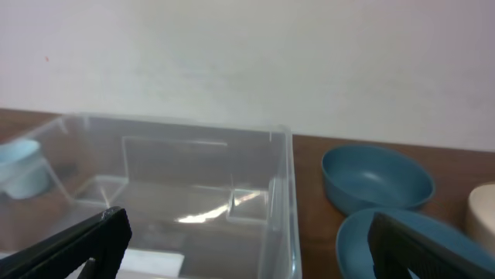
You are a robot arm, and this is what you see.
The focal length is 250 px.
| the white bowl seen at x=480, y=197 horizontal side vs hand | right |
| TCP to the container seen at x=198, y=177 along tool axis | 300 millimetres |
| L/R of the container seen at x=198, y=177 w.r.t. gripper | left |
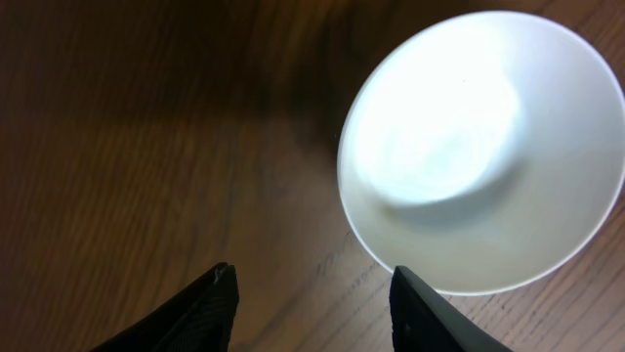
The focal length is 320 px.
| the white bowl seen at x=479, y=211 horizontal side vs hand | right |
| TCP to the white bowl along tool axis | 78 millimetres |
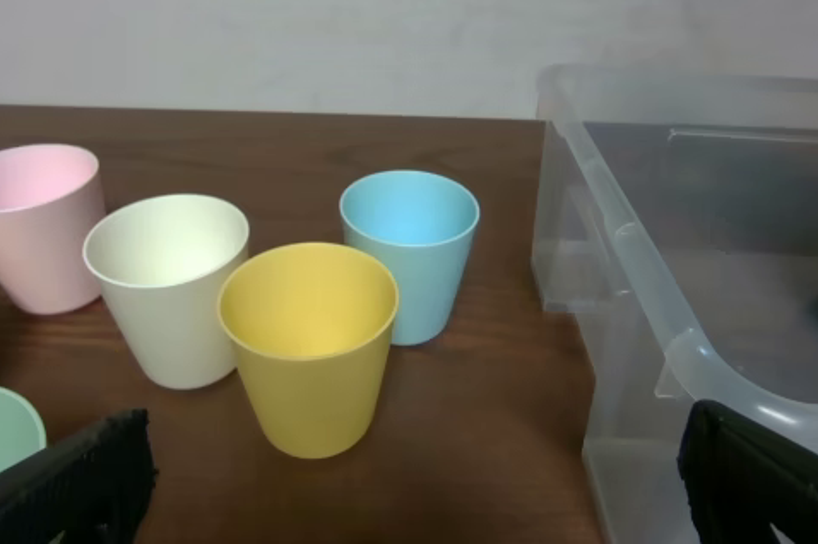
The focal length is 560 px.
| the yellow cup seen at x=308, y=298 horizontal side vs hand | left |
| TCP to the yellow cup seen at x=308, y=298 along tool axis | 166 millimetres |
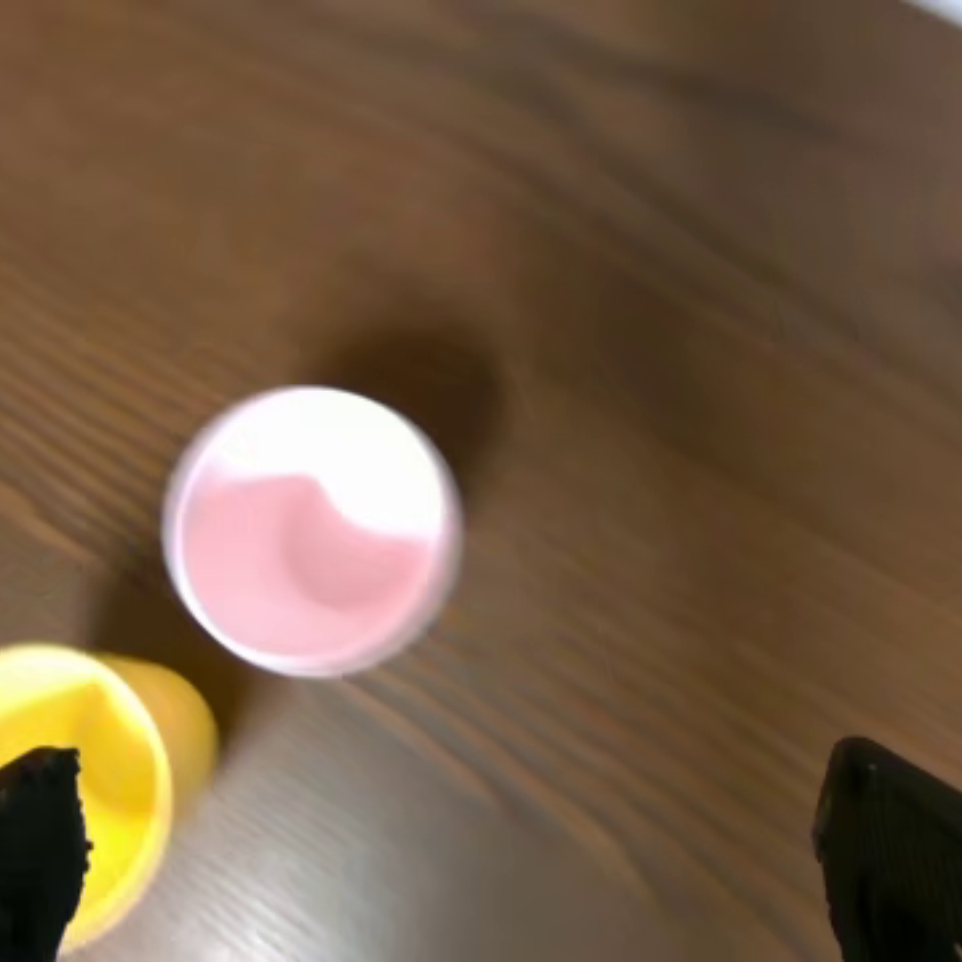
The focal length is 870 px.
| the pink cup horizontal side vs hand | left |
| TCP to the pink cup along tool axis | 173 millimetres |
